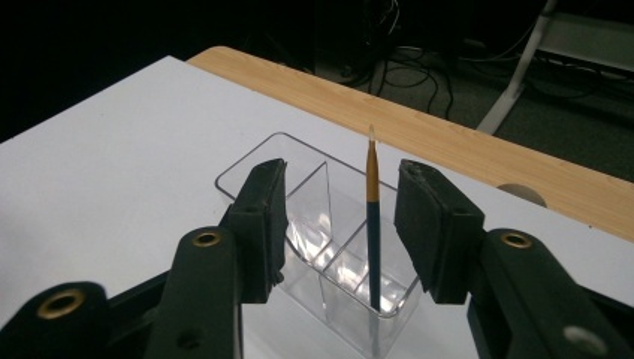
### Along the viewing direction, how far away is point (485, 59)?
1.767 metres.

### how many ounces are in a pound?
there are 16 ounces in a pound.

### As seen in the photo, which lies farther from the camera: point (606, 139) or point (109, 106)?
Point (606, 139).

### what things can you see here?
paintbrush, clear organizer, gripper, table, cables

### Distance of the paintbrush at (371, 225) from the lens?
0.186 metres.

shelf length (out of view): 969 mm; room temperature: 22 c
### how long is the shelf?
969 mm

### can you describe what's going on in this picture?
a black gripper is positioned around an upright brush in a see-through divided container on a table.

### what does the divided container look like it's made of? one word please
plastic

